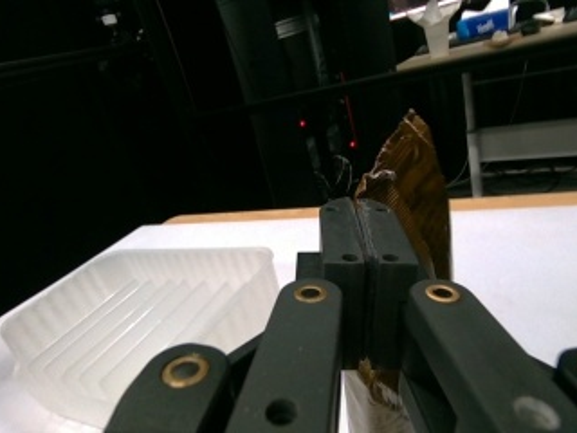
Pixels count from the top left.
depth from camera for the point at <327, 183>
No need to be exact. The camera is 79 in from the point at <327, 183>.
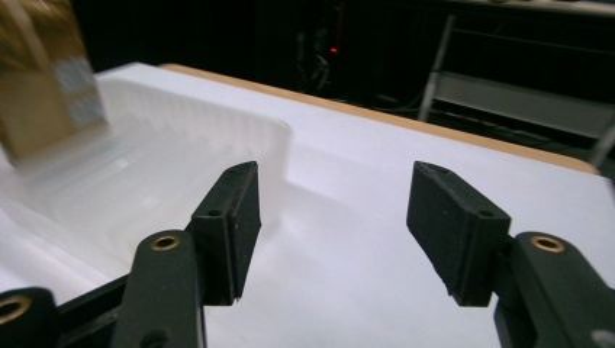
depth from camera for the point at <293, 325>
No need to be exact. The camera is 8 in from the point at <293, 325>.
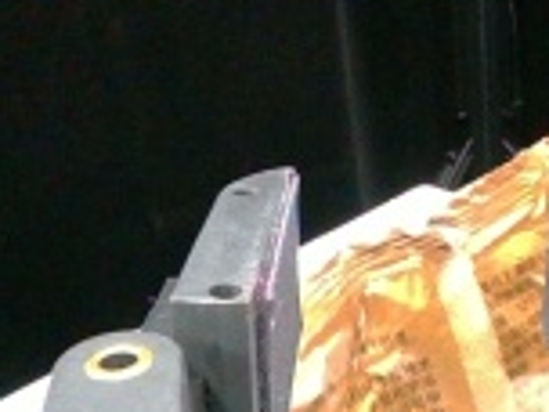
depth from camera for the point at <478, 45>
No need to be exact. The camera is 56 in from the point at <478, 45>.
